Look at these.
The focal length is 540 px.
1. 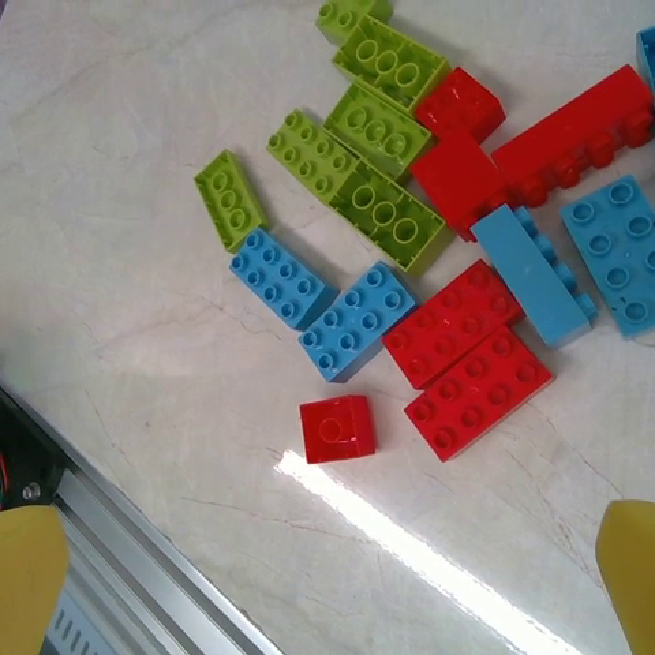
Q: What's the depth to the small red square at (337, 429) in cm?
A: It's about 27.7 cm away.
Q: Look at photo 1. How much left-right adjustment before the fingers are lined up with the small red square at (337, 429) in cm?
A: It comes to 0.6 cm to the right.
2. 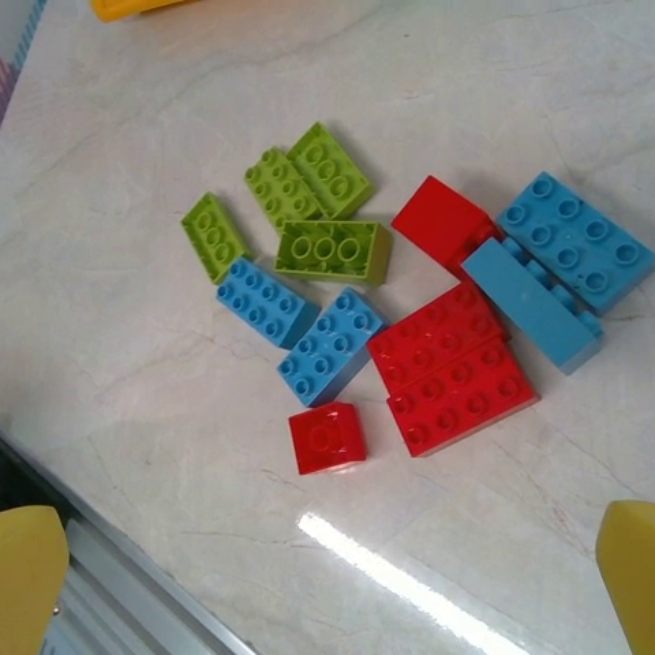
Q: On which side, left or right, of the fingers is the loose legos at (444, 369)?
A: right
